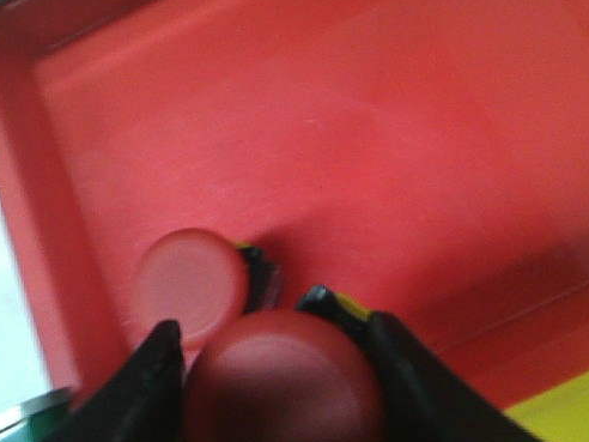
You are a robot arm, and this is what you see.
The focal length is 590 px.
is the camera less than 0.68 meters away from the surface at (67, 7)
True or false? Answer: True.
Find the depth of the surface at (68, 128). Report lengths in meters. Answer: ~0.289 meters.
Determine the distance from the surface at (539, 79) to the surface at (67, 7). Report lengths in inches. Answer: ~8.5 inches.
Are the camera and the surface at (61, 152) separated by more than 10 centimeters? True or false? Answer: True.
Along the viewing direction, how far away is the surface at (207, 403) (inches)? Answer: ~4.0 inches.
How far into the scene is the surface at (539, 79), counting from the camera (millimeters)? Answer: ~259 millimeters.
